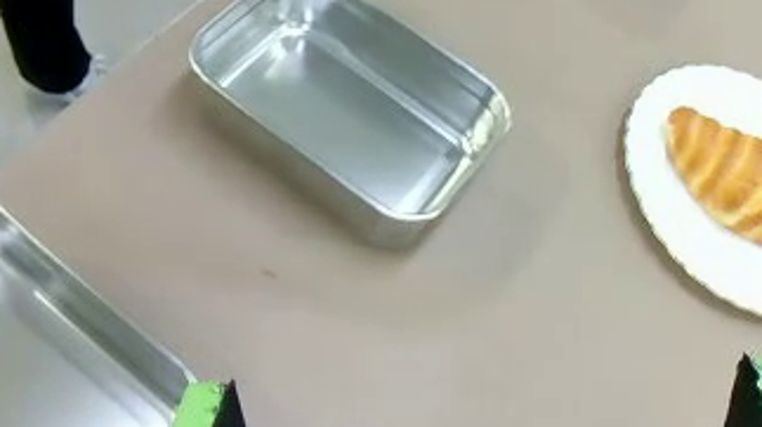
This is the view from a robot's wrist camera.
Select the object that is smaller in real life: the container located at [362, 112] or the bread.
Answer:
bread
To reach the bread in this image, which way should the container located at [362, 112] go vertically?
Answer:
down
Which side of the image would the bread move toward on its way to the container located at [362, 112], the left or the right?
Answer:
left
